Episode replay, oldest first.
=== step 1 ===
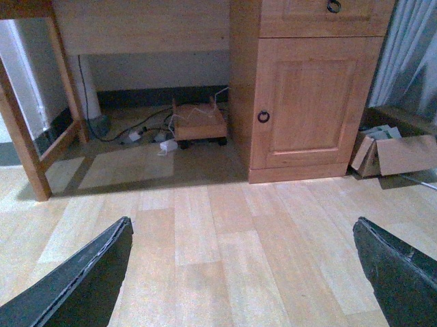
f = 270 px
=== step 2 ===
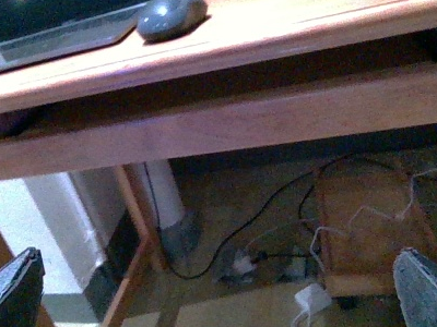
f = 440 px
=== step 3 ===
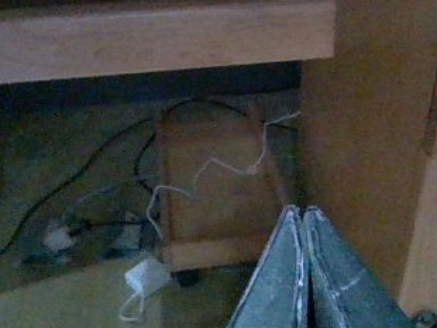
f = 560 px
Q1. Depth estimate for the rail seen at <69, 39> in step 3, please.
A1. Approx. 37.1cm.

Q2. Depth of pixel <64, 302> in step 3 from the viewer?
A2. Approx. 113.2cm.

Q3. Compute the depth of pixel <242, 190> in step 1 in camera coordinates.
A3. Approx. 103.8cm.

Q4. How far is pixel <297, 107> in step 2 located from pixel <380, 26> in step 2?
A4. Approx. 8.8cm.

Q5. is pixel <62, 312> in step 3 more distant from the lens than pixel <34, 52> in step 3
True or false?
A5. True.

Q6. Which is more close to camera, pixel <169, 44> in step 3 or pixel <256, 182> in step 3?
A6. Pixel <169, 44> in step 3.

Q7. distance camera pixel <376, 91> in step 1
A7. Approx. 135.0cm.

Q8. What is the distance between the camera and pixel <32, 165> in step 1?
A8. Approx. 89.8cm.

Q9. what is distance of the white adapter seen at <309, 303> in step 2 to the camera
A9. Approx. 109.1cm.

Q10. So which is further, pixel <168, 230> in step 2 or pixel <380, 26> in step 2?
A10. Pixel <168, 230> in step 2.

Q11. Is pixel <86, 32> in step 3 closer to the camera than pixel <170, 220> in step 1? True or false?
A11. True.

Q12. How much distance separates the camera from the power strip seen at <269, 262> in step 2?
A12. Approx. 126.2cm.

